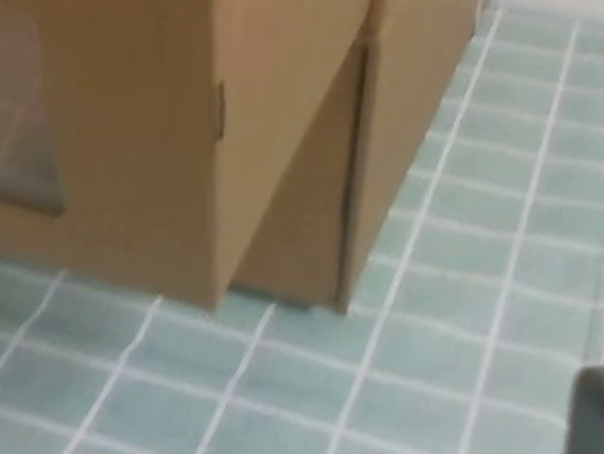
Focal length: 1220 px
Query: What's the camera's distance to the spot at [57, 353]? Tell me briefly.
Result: The scene depth at the spot at [57, 353] is 51.8 cm.
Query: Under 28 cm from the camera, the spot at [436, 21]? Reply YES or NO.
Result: NO
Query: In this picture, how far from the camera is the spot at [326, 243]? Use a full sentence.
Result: The estimated depth of the spot at [326, 243] from the camera is 53.0 cm.
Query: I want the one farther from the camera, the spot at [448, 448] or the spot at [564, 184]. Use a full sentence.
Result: Between the spot at [564, 184] and the spot at [448, 448], the one that lies farther from the camera is the spot at [564, 184].
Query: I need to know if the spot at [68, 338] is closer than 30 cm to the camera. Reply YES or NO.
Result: NO
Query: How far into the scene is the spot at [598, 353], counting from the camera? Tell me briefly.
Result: The spot at [598, 353] is at a depth of 55.0 cm.
